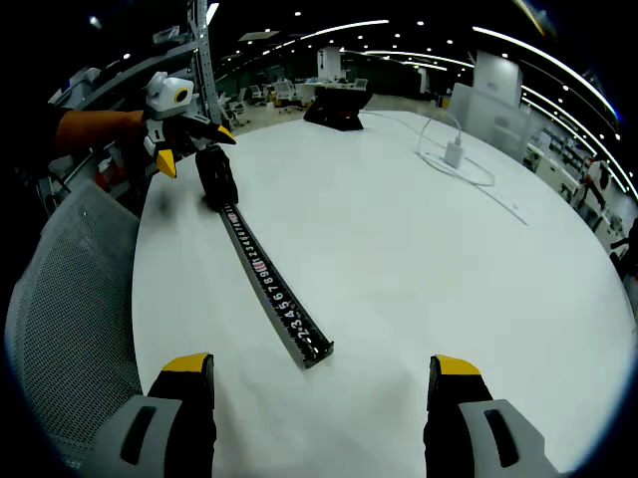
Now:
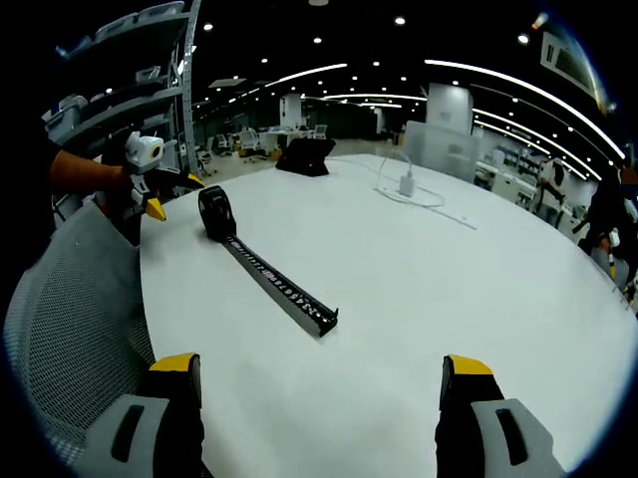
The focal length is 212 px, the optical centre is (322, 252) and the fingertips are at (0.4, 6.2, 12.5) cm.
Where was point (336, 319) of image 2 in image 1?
[329, 349]
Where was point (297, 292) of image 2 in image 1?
[289, 299]
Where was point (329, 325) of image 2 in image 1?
[321, 356]
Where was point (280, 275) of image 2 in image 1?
[273, 269]
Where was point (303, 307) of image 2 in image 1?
[292, 324]
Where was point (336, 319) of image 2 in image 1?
[329, 349]
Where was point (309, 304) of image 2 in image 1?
[300, 321]
